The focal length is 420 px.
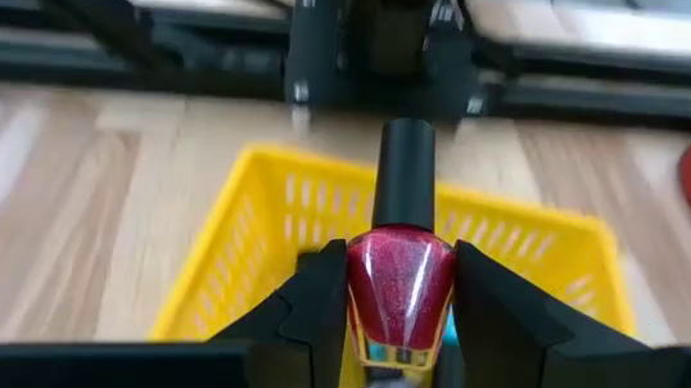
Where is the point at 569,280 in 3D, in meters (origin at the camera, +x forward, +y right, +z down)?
(0.168, 0.093, 0.036)

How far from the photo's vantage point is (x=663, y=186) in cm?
26.2

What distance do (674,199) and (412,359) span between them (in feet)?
0.854

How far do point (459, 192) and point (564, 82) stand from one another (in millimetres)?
196

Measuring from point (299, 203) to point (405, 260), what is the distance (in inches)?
3.96

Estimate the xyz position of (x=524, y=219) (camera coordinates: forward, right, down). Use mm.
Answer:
(168, 74, 10)

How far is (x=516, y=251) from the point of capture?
0.591ft

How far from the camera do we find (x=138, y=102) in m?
0.263

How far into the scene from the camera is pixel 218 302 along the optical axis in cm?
15.7

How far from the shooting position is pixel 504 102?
274 millimetres

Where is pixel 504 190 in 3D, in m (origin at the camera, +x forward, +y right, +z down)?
(0.247, 0.096, -0.002)

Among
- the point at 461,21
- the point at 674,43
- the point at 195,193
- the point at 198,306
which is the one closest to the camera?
the point at 198,306

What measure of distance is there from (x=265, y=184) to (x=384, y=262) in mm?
99

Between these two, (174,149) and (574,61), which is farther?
(574,61)

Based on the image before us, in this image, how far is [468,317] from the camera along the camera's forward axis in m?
0.087

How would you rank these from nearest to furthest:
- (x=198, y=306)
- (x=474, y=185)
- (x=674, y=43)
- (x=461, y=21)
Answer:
(x=198, y=306)
(x=474, y=185)
(x=461, y=21)
(x=674, y=43)

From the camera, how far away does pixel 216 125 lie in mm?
257

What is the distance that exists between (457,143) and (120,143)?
0.204m

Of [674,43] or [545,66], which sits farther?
[674,43]

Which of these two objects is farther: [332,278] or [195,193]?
[195,193]

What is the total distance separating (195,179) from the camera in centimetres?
23.1

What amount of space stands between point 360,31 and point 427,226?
0.189 metres

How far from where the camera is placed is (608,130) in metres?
0.291
